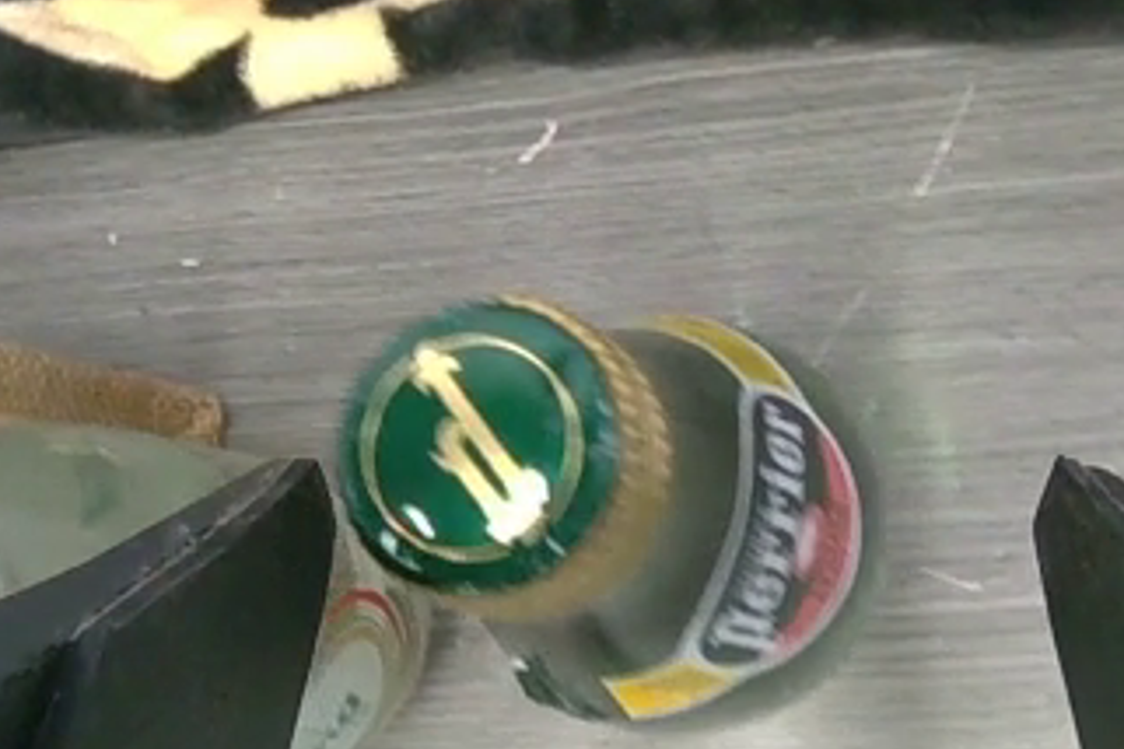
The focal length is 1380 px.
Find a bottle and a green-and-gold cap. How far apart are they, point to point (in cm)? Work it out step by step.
Bottle: pixel (642, 505), depth ~ 12.0 cm
Green-and-gold cap: pixel (502, 463), depth ~ 11.3 cm
Difference across the image ~ 1.2 cm
Depth difference = 12.0 - 11.3 = 0.7 cm
Straight-line distance = sqrt(difference across the image**2 + depth difference**2) = sqrt(1.2**2 + 0.7**2) = 1.4 cm
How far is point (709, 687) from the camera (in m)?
0.182
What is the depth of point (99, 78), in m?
0.321
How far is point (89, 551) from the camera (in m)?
0.189
